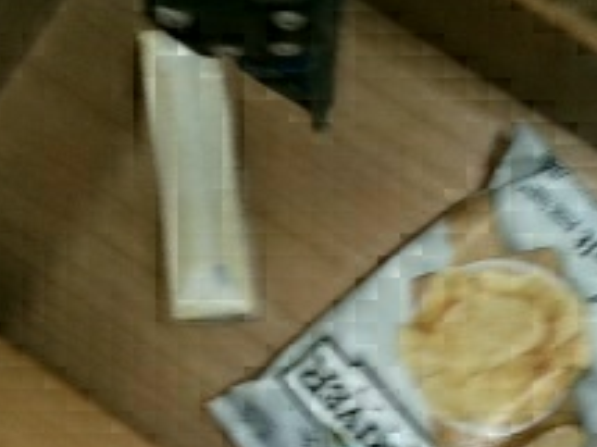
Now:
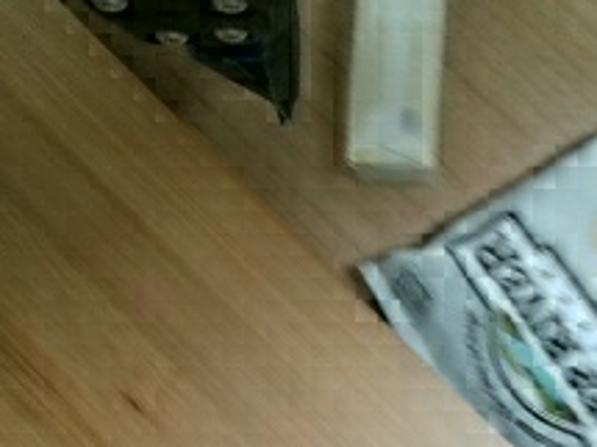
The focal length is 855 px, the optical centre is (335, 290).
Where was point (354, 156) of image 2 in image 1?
[179, 314]
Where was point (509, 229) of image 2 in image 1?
[326, 352]
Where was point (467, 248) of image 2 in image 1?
[294, 375]
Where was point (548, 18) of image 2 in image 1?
[337, 157]
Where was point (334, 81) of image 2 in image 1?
[163, 242]
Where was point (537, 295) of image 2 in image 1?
[356, 407]
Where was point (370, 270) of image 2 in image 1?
[217, 405]
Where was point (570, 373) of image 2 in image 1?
out of view
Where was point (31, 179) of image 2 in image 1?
out of view
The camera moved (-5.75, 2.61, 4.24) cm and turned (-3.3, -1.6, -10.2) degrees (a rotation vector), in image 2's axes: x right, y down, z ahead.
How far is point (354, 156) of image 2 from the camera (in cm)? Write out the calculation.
Match in image 1: (179, 314)
Lens distortion: small
Corrected for the turn = (179, 314) rotated by (3.3, 1.6, 10.2) degrees = (206, 239)
Disparity in x = 206 - 354 = -148 px
Pixels from centre = 206 - 335 = -129 px
Depth = (focal length · move right - pixels from centre · move ahead) / disparity = (855 · (-5.75) - (-129) · 4.24) / (-148) = (-4916.25 - (-546.96)) / (-148) = -4369.29 / (-148) = 29.5 cm
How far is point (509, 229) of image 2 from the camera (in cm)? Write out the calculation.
Match in image 1: (326, 352)
Lens distortion: small
Corrected for the turn = (326, 352) rotated by (3.3, 1.6, 10.2) degrees = (343, 302)
Disparity in x = 343 - 509 = -166 px
Pixels from centre = 343 - 335 = 8 px
Depth = (focal length · move right - pixels from centre · move ahead) / disparity = (855 · (-5.75) - 8 · 4.24) / (-166) = (-4916.25 - 33.92) / (-166) = -4950.17 / (-166) = 29.8 cm
